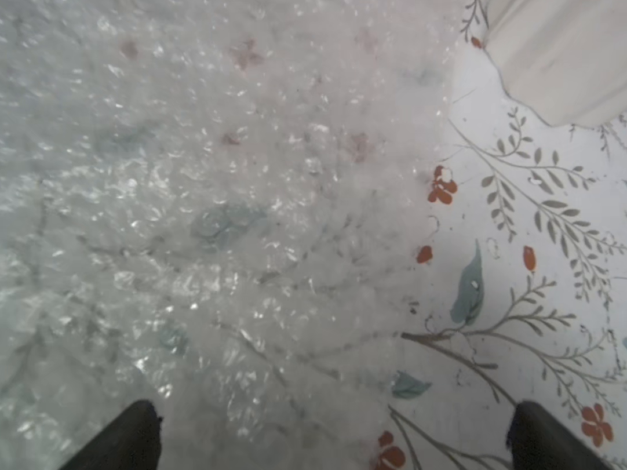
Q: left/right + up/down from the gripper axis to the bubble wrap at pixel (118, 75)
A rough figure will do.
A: left by 0.08 metres, up by 0.06 metres
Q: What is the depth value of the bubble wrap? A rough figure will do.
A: 0.14 metres
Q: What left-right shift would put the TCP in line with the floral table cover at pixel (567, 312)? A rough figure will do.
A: right by 0.09 metres
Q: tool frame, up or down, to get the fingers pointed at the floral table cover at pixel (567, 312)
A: down
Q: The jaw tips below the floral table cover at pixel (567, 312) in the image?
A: yes
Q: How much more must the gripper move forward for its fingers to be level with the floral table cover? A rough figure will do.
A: 0.06 metres
